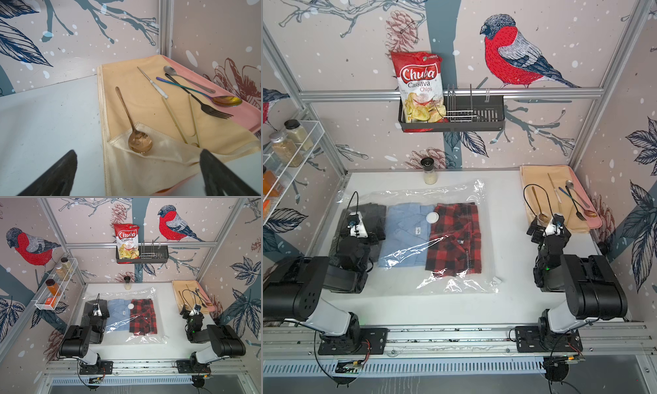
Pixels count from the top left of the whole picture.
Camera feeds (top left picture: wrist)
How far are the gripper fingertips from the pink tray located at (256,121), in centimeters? 28.4 centimeters
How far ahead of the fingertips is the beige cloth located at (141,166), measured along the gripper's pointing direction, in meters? 0.053 meters
